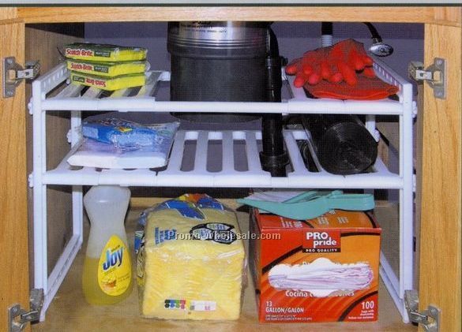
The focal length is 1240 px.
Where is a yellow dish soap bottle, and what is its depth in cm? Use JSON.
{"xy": [107, 247], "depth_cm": 212.7}
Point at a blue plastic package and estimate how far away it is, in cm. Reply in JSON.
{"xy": [129, 133], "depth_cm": 214.7}
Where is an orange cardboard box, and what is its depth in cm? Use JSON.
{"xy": [316, 267], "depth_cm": 206.7}
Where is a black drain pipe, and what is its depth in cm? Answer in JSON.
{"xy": [272, 121], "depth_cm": 223.9}
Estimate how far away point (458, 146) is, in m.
1.857
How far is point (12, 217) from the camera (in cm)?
193.6
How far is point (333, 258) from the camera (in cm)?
206.5
